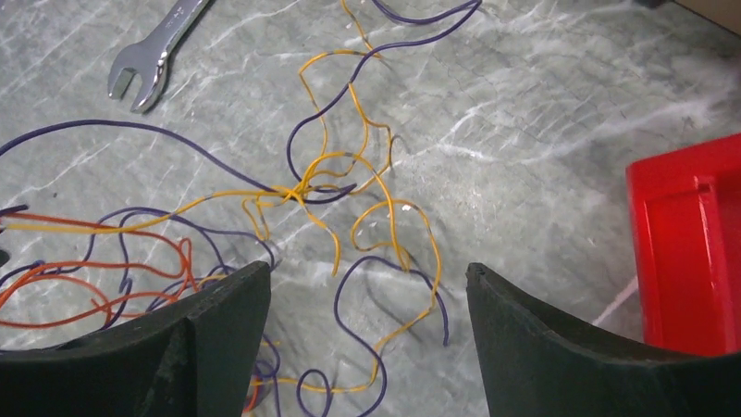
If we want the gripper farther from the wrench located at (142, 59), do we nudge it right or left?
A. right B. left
A
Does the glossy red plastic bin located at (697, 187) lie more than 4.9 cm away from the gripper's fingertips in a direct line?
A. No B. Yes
B
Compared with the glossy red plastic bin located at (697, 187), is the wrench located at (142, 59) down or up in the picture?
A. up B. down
A
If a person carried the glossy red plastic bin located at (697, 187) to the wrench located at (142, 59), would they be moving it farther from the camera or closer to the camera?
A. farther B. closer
A
